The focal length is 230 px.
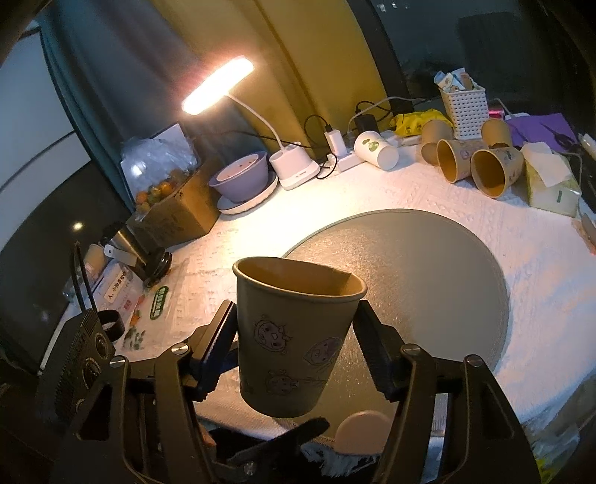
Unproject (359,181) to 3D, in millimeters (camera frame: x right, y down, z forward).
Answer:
(127, -126, 434)

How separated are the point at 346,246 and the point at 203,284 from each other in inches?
10.79

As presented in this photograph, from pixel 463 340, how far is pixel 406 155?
0.39 m

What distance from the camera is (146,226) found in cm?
53.5

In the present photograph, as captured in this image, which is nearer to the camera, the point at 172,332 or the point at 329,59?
the point at 172,332

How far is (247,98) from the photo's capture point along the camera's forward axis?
0.46m

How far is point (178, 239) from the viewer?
0.57 metres

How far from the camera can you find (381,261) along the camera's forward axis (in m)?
0.26

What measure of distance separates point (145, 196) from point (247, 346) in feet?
1.88

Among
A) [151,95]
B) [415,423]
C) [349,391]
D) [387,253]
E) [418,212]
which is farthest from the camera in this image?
[151,95]

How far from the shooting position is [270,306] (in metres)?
0.09

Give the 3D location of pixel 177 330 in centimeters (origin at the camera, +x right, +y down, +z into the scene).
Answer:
(-20.7, 15.1, 34.3)

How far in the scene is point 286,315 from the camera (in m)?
0.09

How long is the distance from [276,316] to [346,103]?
0.55 meters

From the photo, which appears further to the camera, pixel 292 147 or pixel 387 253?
pixel 292 147

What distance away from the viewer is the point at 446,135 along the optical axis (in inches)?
13.24

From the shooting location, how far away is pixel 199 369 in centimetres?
6.8

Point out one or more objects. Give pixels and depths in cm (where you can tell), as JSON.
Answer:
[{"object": "cardboard box", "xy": [175, 208], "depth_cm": 49.4}, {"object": "white basket", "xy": [463, 105], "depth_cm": 32.4}, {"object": "tan paper cup", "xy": [294, 334], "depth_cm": 8.9}, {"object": "tissue box", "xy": [551, 182]}, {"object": "round grey mat", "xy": [428, 268], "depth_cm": 22.4}, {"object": "purple bowl", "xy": [243, 177], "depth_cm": 50.7}]
